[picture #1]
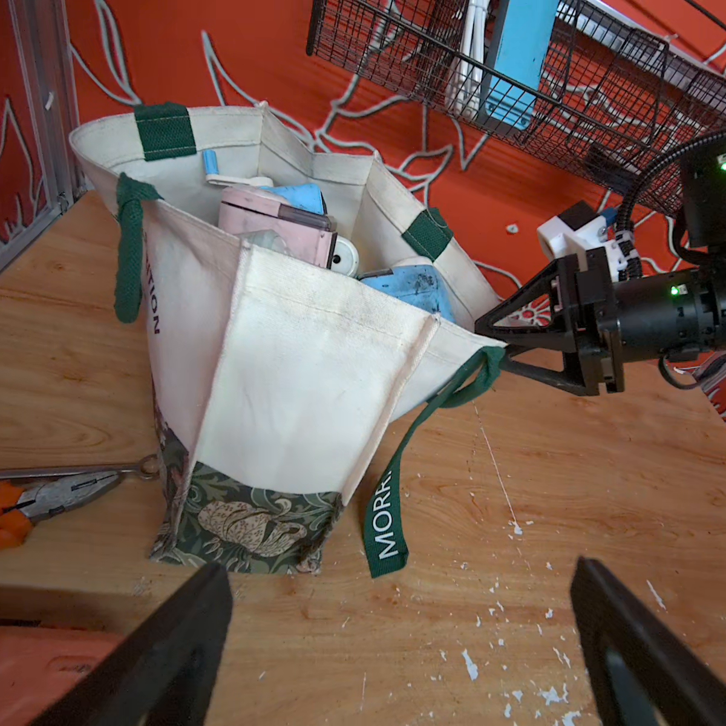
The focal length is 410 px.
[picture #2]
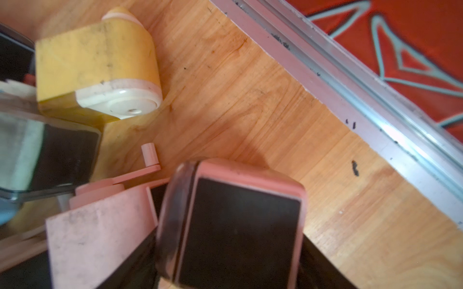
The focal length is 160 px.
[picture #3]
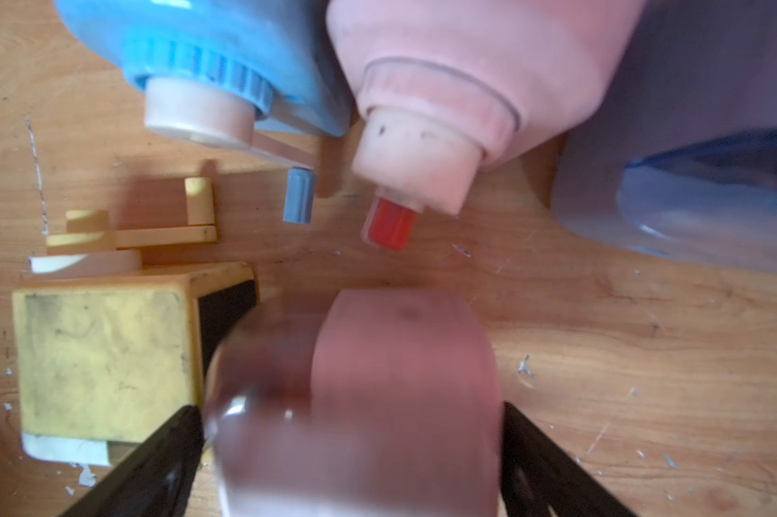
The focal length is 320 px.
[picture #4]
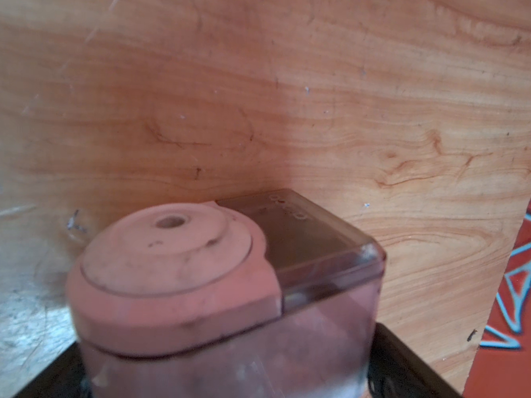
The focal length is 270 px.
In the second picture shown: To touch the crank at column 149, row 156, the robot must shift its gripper 0.07 meters left, 0.01 meters up and 0.07 meters forward.
